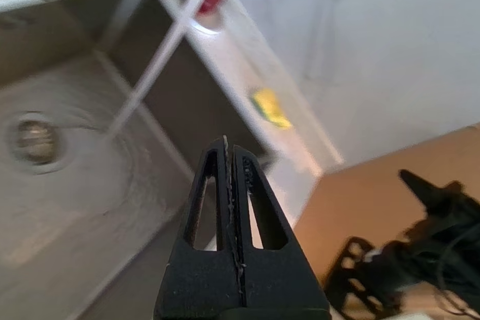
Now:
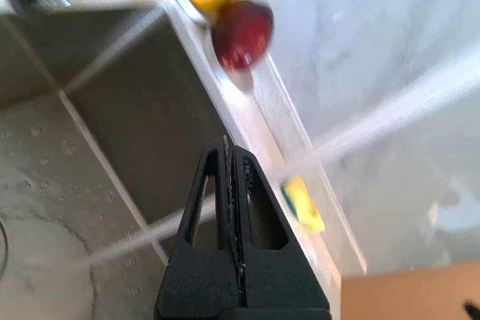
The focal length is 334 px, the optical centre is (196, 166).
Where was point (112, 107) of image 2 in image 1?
[130, 55]
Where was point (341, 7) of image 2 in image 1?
out of view
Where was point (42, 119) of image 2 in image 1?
[88, 69]
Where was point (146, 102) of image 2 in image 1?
[150, 47]
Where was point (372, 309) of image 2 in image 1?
[339, 190]
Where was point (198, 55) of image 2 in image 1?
[176, 11]
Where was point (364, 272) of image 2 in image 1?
[342, 163]
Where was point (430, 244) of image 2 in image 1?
[384, 134]
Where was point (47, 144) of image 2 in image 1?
[92, 85]
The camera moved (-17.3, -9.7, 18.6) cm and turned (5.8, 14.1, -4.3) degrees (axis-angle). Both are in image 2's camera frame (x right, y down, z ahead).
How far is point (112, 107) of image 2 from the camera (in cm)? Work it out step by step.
Same point in image 1: (130, 55)
Lens distortion: small
With the camera's turn undone = (130, 55) rotated by (-5.8, -14.1, 4.3) degrees = (50, 76)
Disparity in x = 50 - 112 = -62 px
Pixels from centre = 50 - 196 = -146 px
Depth = (focal length * move right - pixels from centre * move ahead) / disparity = (334 * (-17.3) - (-146) * 18.6) / (-62) = (-5778.2 - (-2715.6)) / (-62) = -3062.6 / (-62) = 49.4 cm
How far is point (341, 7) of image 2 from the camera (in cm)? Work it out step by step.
Same point in image 1: out of view, so can't triangulate
Estimated depth: about 44.3 cm
